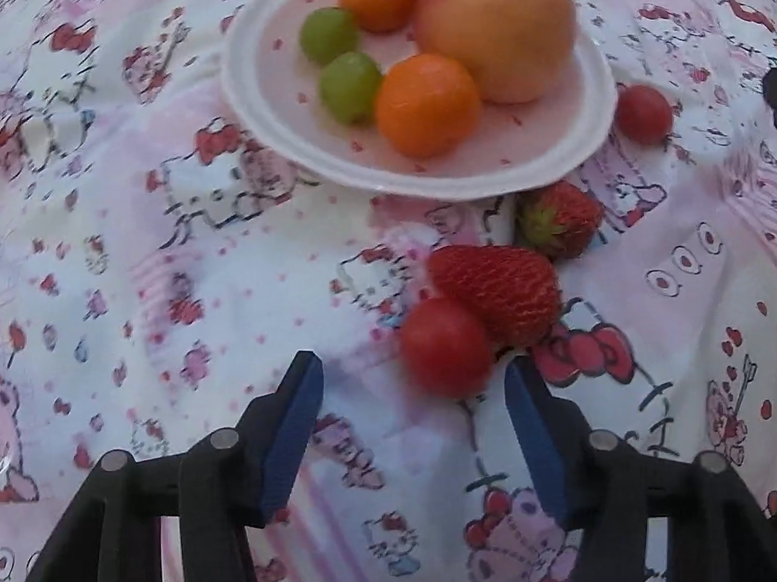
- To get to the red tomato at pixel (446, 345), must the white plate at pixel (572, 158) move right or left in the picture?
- left
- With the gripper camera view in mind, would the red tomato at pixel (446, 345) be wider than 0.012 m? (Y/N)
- Y
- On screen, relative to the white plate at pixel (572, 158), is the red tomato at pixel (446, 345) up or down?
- down
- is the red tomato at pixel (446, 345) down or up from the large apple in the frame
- down
